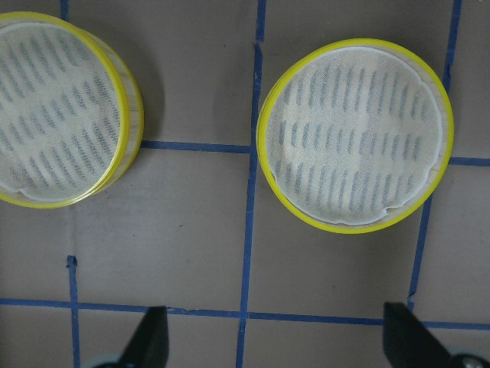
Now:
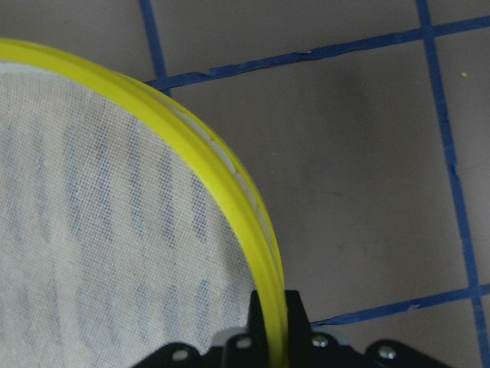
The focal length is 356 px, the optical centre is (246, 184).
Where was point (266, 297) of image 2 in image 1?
moved
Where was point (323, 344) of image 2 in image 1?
on the gripper
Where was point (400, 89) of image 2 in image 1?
out of view
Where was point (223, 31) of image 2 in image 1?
out of view
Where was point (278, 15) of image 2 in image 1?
out of view
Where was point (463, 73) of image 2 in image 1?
[477, 0]
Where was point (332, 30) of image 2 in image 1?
out of view
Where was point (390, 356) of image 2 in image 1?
on the gripper
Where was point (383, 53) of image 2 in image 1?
out of view
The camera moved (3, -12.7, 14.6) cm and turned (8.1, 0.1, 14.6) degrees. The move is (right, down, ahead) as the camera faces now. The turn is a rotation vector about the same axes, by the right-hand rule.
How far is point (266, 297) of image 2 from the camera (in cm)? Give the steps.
Same point in image 1: it moved, so can't triangulate
Depth by eye ≈ 12.0 cm
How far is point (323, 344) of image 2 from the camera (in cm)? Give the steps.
Same point in image 1: it moves with the camera, so can't triangulate
Depth by eye ≈ 11.1 cm
